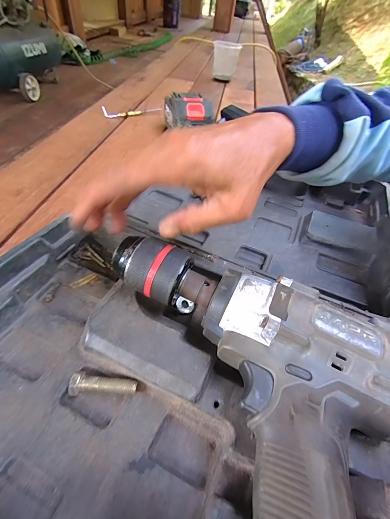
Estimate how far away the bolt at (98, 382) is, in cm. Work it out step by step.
Edge pixels: (68, 385), (137, 383)
Actual span: about 4.9 cm
Apparent span = sqrt((137 - 68)^2 + (385 - 383)^2) = 69 px
Focal length: about 270 px
Distance = focal length * actual span / apparent span = 270 * 4.9 / 69 = 19.2 cm
